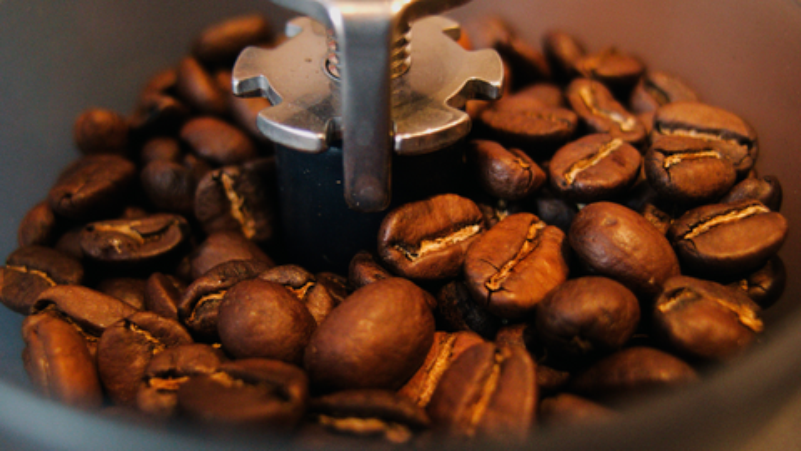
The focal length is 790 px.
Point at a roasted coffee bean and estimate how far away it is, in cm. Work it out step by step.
Position in the image: (247, 395)
Opposite edges: (179, 398), (307, 393)
Apparent span = √((307 − 179)² + (398 − 393)²) = 128 px
True span ≈ 1.2 cm
Depth = focal length × true span ÷ apparent span = 790 × 1.2 ÷ 128 = 7.4 cm
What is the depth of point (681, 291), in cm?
8.1
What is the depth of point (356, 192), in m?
0.09
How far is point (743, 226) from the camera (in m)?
0.09
